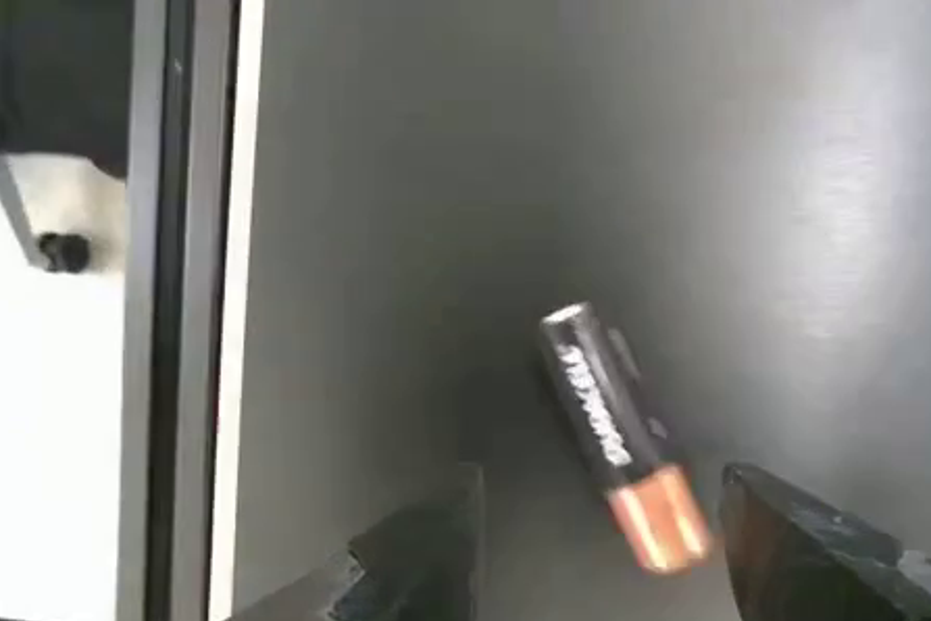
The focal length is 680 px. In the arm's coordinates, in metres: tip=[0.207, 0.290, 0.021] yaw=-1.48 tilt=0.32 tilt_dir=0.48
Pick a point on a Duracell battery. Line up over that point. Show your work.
Duracell battery: at (623, 436)
Going straight down, the gripper lands at: (604, 460)
Error right in the image ≈ 0.004 m
Error up in the image ≈ 0.005 m
Image right, in the arm's axes = (cos(yaw), sin(yaw)) = (cos(-1.48), sin(-1.48)) = (0.091, -0.996)
Image up, in the arm's axes = (-sin(yaw), cos(yaw)) = (0.996, 0.091)
Move = error right * image right + error up * image up = 0.004 * (0.091, -0.996) + 0.005 * (0.996, 0.091) = (0.005, -0.004) m
Target = tip + move = (0.207, 0.290) + (0.005, -0.004) = (0.212, 0.286) m
Length of the move = sqrt(0.005^2 + (-0.004)^2) = 0.006 m
Lined up before moving (within 0.02 m)? 0.006 < 0.02, so yes
